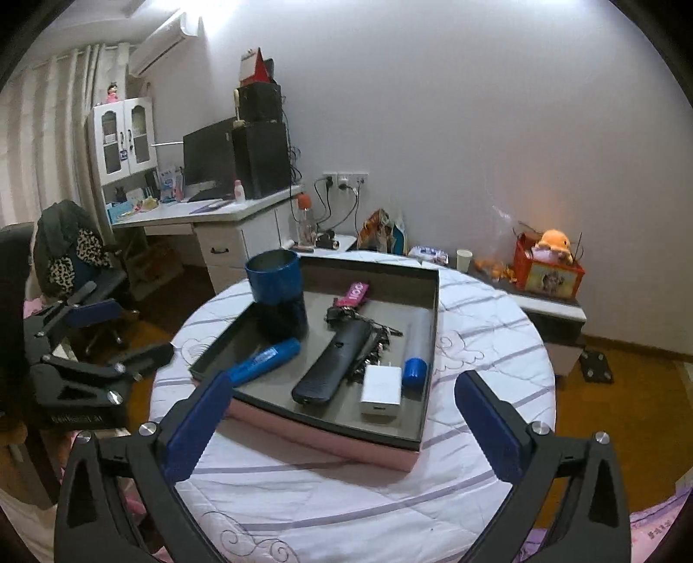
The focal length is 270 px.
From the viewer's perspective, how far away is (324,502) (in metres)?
0.167

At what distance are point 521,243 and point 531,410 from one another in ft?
3.458

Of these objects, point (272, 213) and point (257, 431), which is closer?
point (257, 431)

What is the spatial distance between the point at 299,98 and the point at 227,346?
4.269 feet

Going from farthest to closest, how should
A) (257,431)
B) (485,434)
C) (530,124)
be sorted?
(530,124) → (257,431) → (485,434)

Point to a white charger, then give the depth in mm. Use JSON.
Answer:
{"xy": [381, 390], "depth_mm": 249}

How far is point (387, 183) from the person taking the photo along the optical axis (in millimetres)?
1163

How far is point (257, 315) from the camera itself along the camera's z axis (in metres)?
0.328

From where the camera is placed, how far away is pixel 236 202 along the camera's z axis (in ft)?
3.601

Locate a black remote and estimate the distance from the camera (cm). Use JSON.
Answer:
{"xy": [331, 368], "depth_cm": 27.6}

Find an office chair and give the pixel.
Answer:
(74, 260)

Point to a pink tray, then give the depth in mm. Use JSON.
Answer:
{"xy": [321, 442], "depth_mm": 202}

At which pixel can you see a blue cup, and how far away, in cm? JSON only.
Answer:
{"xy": [274, 277], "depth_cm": 29.2}

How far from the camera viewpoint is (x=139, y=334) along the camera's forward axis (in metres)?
1.412

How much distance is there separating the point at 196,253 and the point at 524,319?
2303 mm

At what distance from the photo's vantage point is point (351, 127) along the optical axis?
107.3 cm

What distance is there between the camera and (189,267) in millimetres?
2191

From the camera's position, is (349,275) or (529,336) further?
(349,275)

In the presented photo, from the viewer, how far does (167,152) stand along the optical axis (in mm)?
1544

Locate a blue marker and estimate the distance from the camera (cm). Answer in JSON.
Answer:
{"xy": [264, 362], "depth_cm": 30.0}

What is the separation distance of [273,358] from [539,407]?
318mm

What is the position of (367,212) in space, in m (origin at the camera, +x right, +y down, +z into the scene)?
(0.133, -0.412, 1.285)

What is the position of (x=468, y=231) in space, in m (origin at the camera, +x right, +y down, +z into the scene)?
(0.592, -0.296, 1.118)
